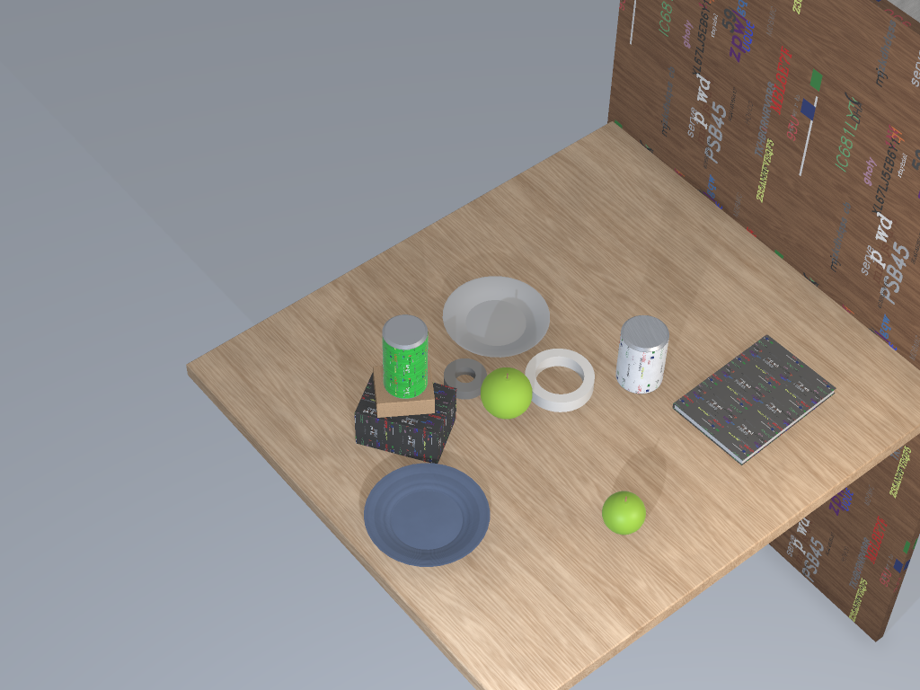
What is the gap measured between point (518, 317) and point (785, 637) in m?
0.899

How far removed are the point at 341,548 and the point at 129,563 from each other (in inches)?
15.81

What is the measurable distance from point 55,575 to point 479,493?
3.667 ft

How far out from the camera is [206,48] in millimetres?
4511

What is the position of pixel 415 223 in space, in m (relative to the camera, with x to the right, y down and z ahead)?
(-0.098, -0.268, 4.151)

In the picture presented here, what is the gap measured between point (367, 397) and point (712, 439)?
1.748ft

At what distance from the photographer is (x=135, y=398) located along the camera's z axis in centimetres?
382.3

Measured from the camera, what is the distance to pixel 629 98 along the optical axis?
3256 mm

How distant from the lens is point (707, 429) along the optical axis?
2877 millimetres

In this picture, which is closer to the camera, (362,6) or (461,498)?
(461,498)

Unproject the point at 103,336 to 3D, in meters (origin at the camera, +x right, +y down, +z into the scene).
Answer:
(-0.743, -0.018, 3.928)

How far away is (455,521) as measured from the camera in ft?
9.094

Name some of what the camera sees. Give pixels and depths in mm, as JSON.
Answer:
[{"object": "book", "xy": [754, 399], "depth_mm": 2917}, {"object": "box", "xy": [407, 429], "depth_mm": 2797}]

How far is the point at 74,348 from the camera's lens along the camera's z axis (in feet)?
12.816

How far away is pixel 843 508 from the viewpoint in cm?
334.8

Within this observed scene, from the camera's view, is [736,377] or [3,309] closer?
[736,377]

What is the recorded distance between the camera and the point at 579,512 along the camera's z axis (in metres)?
2.791
